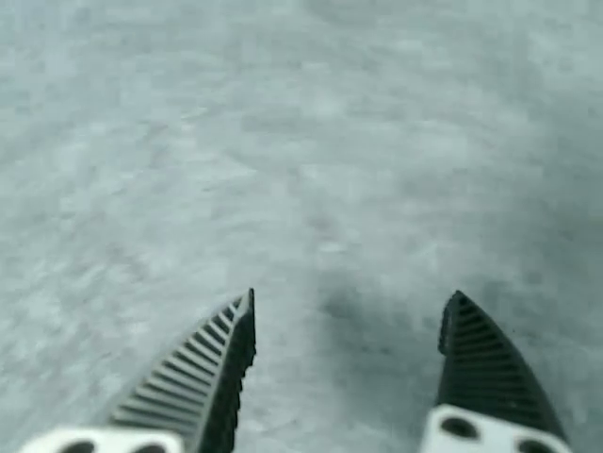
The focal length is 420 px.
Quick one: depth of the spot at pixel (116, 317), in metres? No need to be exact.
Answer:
About 0.16 m
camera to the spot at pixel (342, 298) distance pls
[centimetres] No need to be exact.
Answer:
About 15 cm
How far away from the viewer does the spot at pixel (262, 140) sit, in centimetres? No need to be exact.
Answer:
About 15 cm
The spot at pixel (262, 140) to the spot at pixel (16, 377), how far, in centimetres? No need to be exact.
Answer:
About 13 cm
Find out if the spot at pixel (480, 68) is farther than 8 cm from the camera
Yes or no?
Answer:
Yes
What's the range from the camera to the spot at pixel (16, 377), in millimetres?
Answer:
About 165 mm
